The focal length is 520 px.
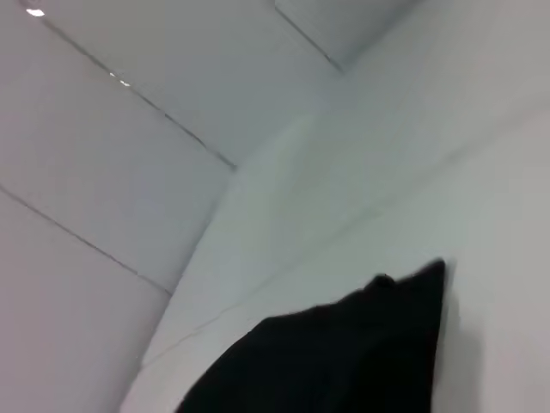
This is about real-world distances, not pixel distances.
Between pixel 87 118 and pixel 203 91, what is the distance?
25.5 cm

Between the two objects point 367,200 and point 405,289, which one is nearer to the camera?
point 405,289

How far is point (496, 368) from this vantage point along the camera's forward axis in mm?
276

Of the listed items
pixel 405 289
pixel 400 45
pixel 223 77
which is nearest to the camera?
pixel 405 289

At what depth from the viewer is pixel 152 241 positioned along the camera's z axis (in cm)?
110.0

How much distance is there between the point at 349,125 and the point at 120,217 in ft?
1.716

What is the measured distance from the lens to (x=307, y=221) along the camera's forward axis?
689 millimetres

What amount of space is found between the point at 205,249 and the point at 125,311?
0.649ft

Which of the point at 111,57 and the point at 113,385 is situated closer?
the point at 113,385

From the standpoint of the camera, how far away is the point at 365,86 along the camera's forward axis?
919 millimetres

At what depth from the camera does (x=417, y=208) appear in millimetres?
463

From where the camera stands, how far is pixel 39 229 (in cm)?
97.0

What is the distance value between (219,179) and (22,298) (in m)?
0.522

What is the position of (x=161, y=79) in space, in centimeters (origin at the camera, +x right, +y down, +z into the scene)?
(-26.7, -29.0, 118.4)

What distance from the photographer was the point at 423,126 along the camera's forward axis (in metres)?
0.585

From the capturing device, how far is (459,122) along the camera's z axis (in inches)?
20.34

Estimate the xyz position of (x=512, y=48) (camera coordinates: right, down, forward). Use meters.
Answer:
(0.237, -0.162, 0.537)
